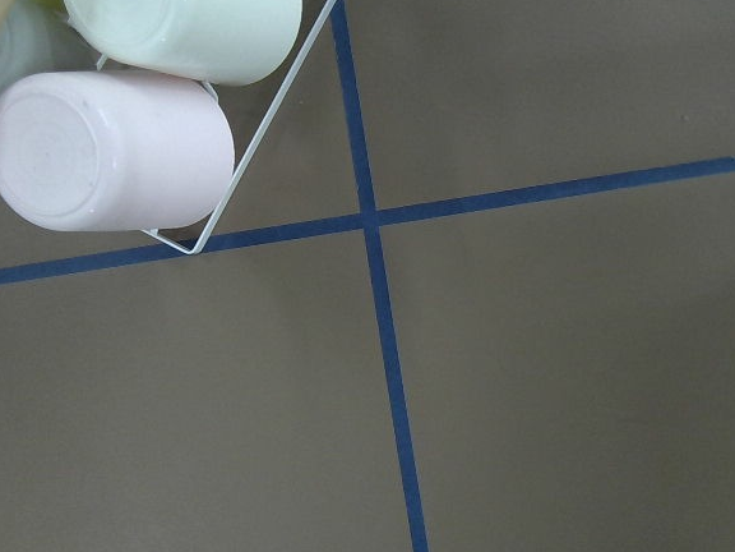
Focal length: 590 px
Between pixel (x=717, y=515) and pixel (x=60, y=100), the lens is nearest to pixel (x=60, y=100).
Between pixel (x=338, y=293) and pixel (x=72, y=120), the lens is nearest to pixel (x=72, y=120).
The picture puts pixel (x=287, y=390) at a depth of 37.9 cm.
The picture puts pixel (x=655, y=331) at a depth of 38.0 cm.
